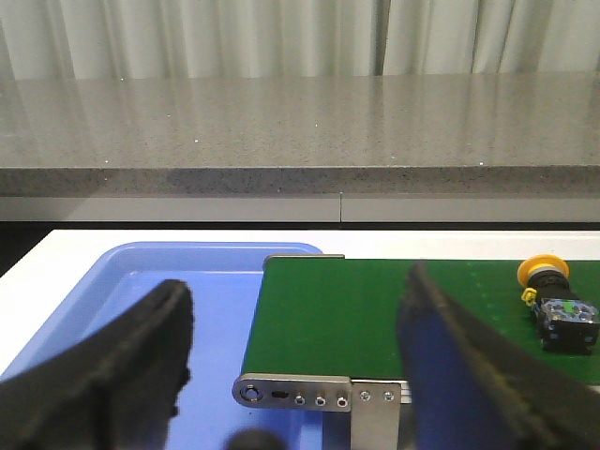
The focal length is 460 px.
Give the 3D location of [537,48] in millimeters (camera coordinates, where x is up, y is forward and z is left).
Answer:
(380, 1131, -578)

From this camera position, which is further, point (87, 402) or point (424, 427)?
point (424, 427)

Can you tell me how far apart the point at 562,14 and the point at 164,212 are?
1031 mm

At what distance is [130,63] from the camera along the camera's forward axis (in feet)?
3.71

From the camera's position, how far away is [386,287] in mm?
403

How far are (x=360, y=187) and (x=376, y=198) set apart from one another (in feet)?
0.09

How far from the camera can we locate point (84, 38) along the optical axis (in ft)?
3.68

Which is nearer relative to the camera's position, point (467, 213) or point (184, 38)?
point (467, 213)

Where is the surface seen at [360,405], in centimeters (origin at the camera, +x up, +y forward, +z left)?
(-13.9, 31.9, -4.1)

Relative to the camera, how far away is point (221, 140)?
714 millimetres

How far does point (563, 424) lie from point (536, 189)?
601 mm

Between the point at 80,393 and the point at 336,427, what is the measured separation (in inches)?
12.15

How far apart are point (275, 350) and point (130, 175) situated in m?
0.38

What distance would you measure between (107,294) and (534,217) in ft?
1.77

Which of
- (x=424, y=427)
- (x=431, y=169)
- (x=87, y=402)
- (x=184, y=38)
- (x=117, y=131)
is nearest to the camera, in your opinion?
(x=87, y=402)

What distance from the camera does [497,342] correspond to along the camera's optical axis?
0.269 feet

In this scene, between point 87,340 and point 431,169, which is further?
point 431,169

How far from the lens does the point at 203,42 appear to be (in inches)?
44.68

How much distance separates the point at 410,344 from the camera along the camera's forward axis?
0.11 meters

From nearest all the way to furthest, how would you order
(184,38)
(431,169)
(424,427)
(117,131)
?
(424,427) < (431,169) < (117,131) < (184,38)

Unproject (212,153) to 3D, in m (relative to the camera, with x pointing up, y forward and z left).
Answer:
(0.073, 0.656, 0.126)

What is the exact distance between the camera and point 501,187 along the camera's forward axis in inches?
23.52

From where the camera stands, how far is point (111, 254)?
0.53 metres
